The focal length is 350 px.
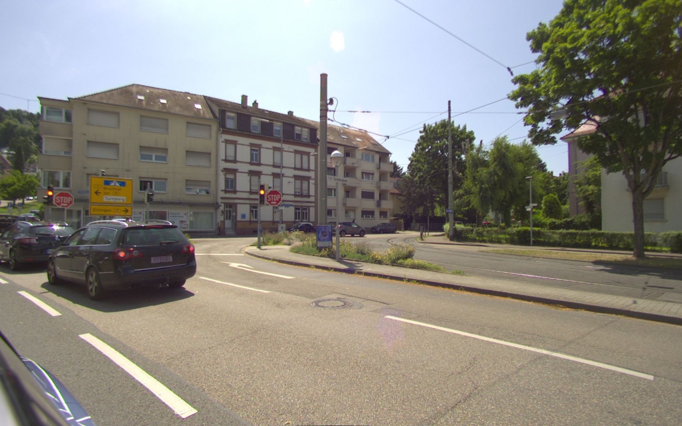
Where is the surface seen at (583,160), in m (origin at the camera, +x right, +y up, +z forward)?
(28.09, 5.61, 40.23)

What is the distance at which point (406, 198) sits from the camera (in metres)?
66.3

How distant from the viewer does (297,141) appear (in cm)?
4482

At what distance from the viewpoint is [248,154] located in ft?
134

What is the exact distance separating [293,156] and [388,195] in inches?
692

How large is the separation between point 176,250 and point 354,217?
44.1 m

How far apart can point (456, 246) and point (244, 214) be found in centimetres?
2432

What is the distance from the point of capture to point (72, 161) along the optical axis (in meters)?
32.1

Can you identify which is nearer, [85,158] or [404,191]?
[85,158]

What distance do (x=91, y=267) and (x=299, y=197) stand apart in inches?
1493

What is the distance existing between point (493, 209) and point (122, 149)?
36694mm

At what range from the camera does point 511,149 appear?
92.6 ft

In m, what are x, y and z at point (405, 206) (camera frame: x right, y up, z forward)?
(13.75, 0.94, 69.76)

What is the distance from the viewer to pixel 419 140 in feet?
146

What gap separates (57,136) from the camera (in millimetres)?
32115

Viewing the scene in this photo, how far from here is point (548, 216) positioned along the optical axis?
142 ft

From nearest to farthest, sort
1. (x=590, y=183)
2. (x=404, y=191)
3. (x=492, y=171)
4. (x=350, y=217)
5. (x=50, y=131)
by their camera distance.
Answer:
(x=492, y=171), (x=50, y=131), (x=590, y=183), (x=350, y=217), (x=404, y=191)

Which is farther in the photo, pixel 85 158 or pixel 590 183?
pixel 590 183

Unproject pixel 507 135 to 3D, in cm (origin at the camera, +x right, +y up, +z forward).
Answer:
(1348, 582, 2775)

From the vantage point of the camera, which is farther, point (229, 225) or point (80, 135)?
point (229, 225)

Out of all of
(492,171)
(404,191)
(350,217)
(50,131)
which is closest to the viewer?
(492,171)

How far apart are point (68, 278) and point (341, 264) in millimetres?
7060

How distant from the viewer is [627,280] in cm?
979
